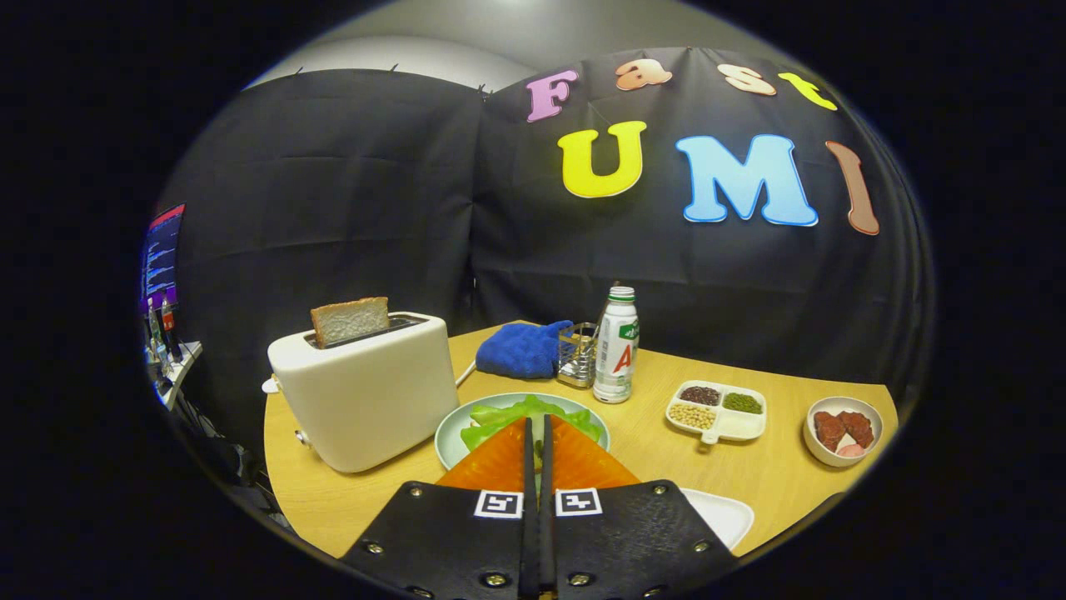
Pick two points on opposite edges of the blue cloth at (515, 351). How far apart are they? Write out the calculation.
Physical size ≈ 16.0 cm
Opposite edges: (477, 353), (558, 349)
Size in the image = √((558 - 477)² + (353 - 349)²) = 81 px
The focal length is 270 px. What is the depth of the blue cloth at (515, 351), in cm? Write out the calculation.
Distance = focal length · physical size / size in the image = 270 · 16.0 / 81 = 53.3 cm
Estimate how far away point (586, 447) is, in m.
0.108
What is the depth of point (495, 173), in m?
0.972
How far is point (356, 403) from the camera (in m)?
0.210
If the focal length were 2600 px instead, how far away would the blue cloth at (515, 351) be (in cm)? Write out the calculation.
Distance = focal length · physical size / size in the image = 2600 · 16.0 / 81 = 513.6 cm
